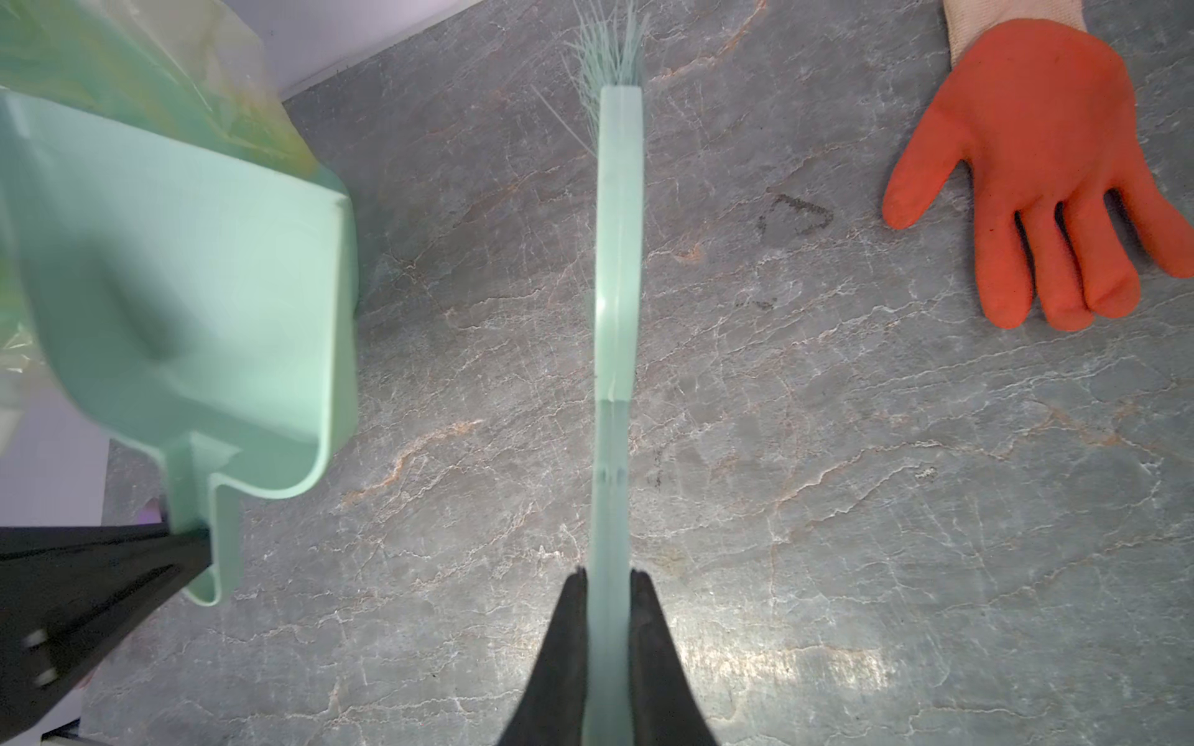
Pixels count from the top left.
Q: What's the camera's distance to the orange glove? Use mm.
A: Roughly 241 mm.
